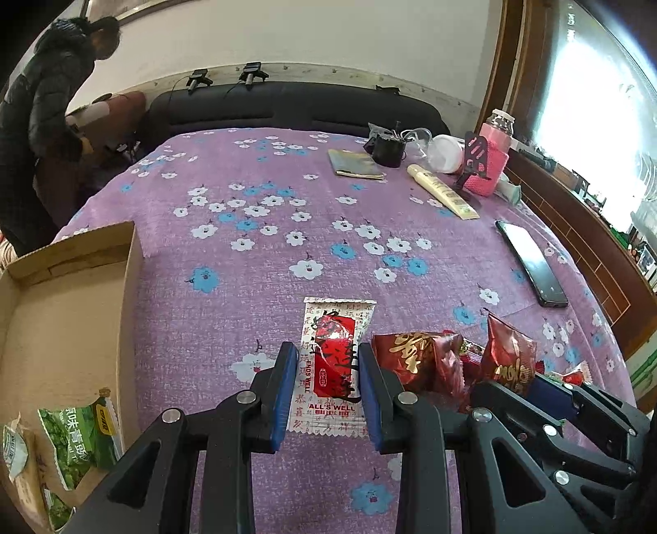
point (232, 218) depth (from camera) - 0.25 metres
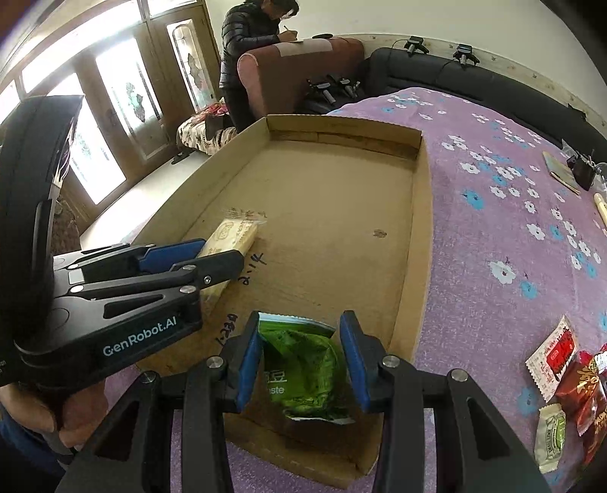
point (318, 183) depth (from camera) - 0.22 metres
